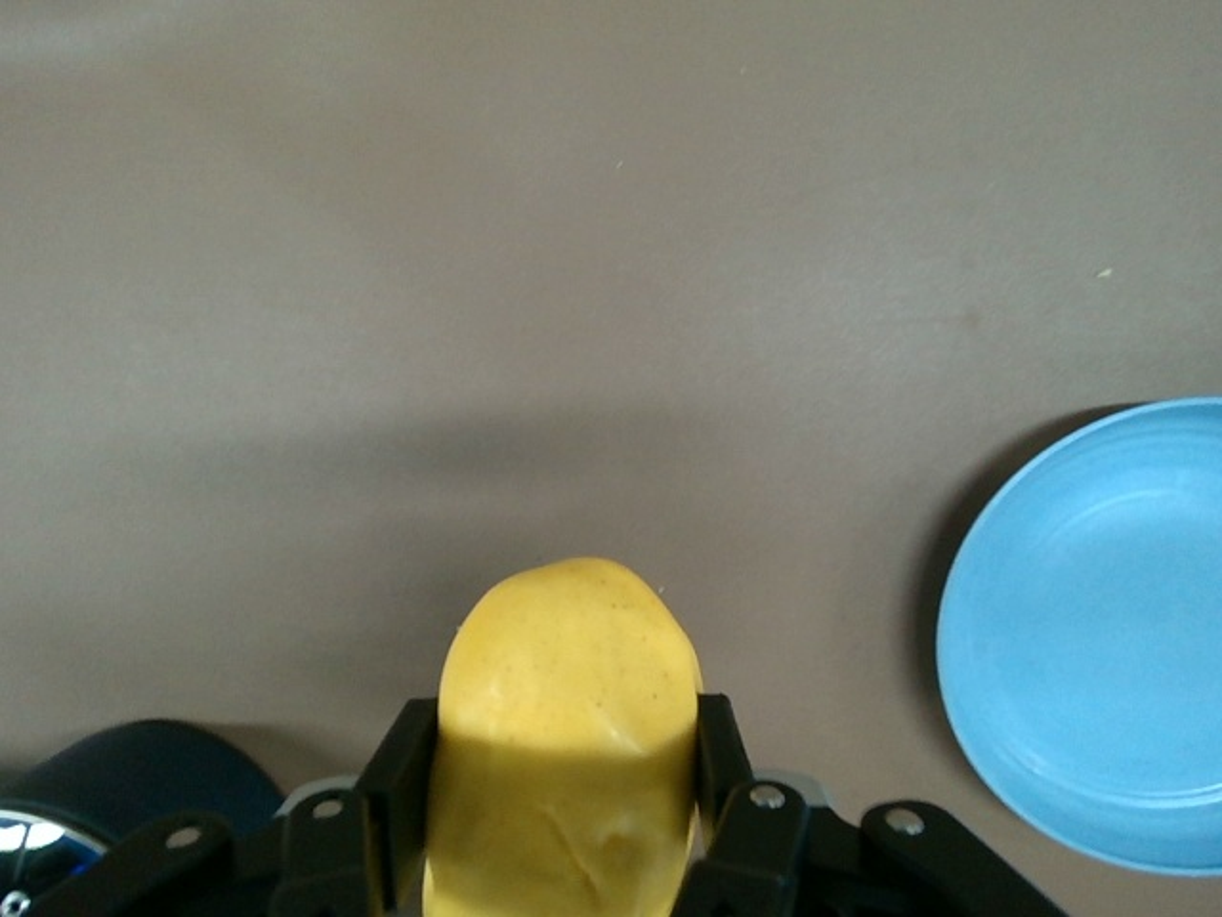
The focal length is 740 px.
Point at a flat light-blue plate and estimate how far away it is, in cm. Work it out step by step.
Position in the image: (1096, 629)
Endpoints: (1078, 430), (1078, 851)
Size in pixels = 851 - 430 = 421 px
Real size ~ 17.9 cm
Distance from the camera = focal length * real size / size in pixels = 740 * 17.9 / 421 = 31.5 cm
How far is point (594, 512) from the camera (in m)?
0.341
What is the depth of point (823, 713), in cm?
33.7
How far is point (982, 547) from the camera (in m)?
0.305
